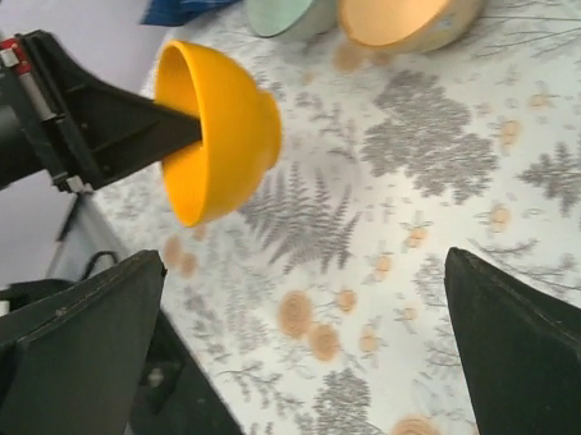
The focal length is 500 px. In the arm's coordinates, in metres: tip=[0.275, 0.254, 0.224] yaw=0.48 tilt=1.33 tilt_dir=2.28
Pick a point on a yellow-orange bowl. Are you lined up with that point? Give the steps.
Yellow-orange bowl: pixel (214, 173)
Going straight down, the gripper lands at: (544, 324)
Gap right in the picture ≈ -0.099 m
Gap up in the picture ≈ 0.070 m
Picture right, in the arm's axes = (cos(yaw), sin(yaw)) = (cos(0.48), sin(0.48)) = (0.887, 0.462)
Picture up, in the arm's axes = (-sin(yaw), cos(yaw)) = (-0.462, 0.887)
Move = gap right * picture right + gap up * picture up = -0.099 * (0.887, 0.462) + 0.070 * (-0.462, 0.887) = (-0.120, 0.016) m
Target = tip + move = (0.275, 0.254) + (-0.120, 0.016) = (0.155, 0.270) m
Length of the move = sqrt((-0.120)^2 + 0.016^2) = 0.121 m
Lined up (within 0.02 m)? 0.121 >= 0.02, so no
